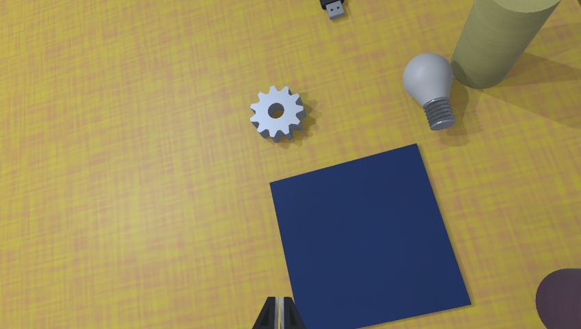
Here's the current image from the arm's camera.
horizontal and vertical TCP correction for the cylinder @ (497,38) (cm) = 12.2 right; 10.7 up
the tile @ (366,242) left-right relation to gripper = right
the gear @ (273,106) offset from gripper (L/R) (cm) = 0.5 left
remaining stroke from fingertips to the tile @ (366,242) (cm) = 11.5
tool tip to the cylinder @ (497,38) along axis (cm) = 9.4
